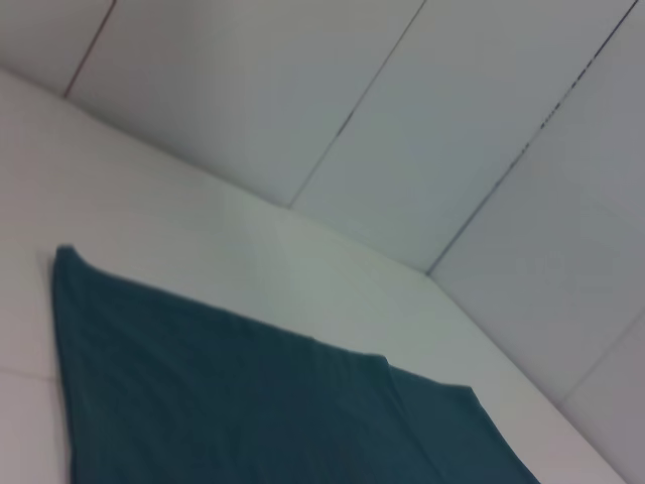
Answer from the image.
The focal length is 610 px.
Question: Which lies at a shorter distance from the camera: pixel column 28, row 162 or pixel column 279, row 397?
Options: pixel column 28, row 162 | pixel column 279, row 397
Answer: pixel column 279, row 397

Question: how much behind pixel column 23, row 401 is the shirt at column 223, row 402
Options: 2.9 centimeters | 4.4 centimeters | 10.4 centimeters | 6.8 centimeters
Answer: 10.4 centimeters

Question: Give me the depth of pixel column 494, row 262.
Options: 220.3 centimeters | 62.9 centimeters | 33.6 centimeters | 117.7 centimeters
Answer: 117.7 centimeters

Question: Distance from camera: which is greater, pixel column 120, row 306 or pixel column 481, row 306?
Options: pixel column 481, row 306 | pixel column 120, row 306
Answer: pixel column 481, row 306

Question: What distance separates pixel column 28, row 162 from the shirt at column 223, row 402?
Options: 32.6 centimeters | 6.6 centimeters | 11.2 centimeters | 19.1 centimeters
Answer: 32.6 centimeters

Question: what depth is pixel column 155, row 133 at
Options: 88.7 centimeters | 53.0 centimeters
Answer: 88.7 centimeters

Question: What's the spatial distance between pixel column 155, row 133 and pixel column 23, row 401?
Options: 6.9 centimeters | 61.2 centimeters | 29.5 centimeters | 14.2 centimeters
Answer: 61.2 centimeters

